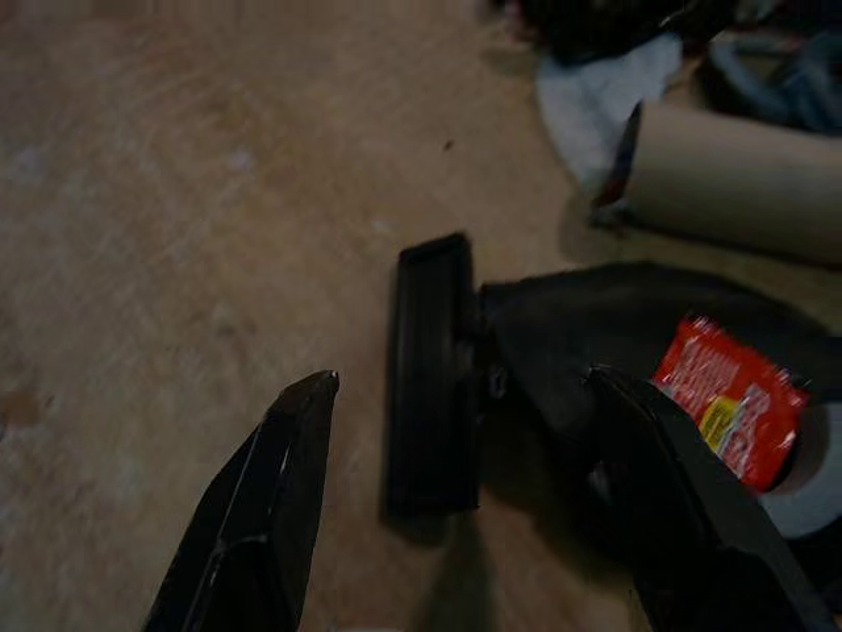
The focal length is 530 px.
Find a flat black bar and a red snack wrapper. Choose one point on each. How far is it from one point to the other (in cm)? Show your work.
Flat black bar: at (433, 375), depth ≈ 13.7 cm
Red snack wrapper: at (726, 399), depth ≈ 12.8 cm
Gap in the image plane ≈ 7.1 cm
Depth gap = 13.7 - 12.8 = 0.9 cm
Straight-line distance = √(gap in the image plane² + depth gap²) = √(7.1² + 0.9²) = 7.2 cm
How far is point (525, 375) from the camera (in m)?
0.127
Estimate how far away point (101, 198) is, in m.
0.182
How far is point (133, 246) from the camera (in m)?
0.172
